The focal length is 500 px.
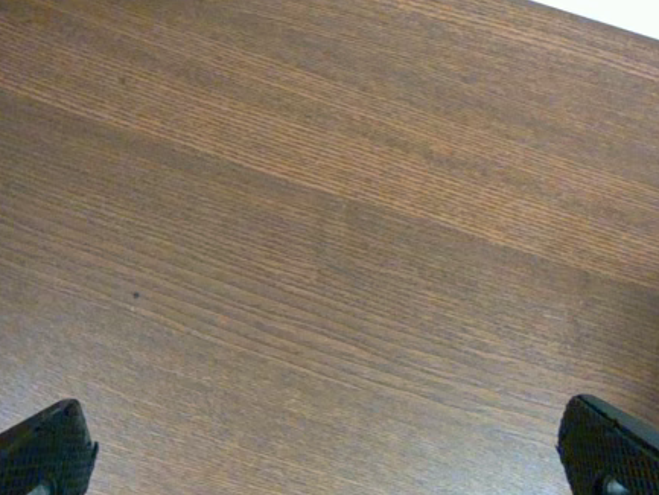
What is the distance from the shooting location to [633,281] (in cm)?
29.1

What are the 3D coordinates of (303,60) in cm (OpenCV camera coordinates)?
(-1.6, -11.3, 29.9)

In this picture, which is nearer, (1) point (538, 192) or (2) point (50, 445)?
(2) point (50, 445)

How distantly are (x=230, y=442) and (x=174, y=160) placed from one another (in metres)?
0.17

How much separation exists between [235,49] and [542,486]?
31.7 centimetres

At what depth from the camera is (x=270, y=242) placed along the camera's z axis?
0.961ft

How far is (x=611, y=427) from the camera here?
0.08 m

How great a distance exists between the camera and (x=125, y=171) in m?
0.29

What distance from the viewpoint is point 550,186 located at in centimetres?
29.5

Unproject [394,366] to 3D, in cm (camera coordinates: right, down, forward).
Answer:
(3.8, 6.9, 28.9)

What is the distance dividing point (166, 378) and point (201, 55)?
7.64 inches

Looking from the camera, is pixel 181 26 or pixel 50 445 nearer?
pixel 50 445

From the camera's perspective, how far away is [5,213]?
0.29 metres

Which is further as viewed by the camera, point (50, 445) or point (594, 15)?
point (594, 15)

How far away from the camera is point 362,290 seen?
0.29 meters

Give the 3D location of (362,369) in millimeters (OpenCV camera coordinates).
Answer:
(20, 71, 289)

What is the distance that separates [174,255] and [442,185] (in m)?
0.16

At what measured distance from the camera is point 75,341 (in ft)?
0.95

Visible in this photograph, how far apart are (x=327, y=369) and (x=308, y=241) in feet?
0.25

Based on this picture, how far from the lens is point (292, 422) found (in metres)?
0.29

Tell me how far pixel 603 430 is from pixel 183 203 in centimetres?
25.7
